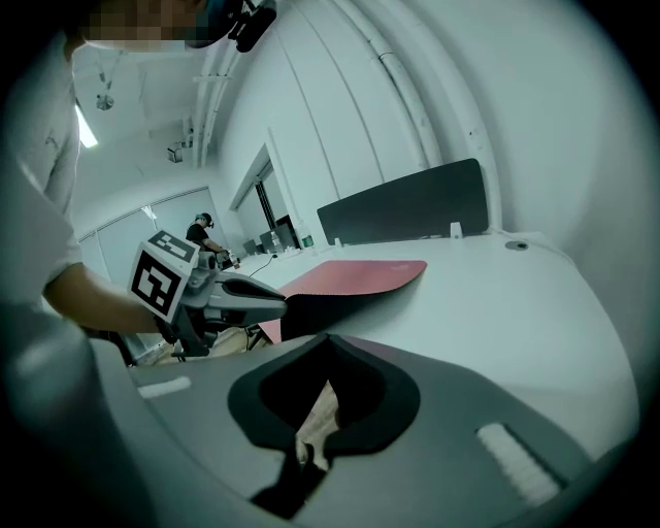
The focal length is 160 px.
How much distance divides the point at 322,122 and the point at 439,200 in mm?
779

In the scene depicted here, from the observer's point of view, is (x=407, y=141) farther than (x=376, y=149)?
No

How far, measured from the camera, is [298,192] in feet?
3.658

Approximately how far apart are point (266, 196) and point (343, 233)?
1.500 metres

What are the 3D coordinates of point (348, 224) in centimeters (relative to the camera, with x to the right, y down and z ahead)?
(9.0, -18.8, 78.9)

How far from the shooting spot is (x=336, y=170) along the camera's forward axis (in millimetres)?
825

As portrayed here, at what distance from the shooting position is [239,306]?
16.2 centimetres

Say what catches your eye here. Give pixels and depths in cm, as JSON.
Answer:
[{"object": "lifted mat", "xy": [351, 275], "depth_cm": 47.8}]

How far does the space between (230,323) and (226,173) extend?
9.853 ft

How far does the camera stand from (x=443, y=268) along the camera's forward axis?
0.332 meters

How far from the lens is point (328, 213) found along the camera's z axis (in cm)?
84.7

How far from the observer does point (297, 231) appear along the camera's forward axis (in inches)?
50.44

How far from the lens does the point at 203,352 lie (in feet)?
0.493

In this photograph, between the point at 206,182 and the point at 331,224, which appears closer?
the point at 331,224

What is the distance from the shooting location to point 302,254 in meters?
1.071

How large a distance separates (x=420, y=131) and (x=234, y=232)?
3.281m

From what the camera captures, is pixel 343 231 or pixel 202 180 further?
pixel 202 180

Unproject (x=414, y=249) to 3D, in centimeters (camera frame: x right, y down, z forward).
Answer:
(29.1, -4.1, 50.7)
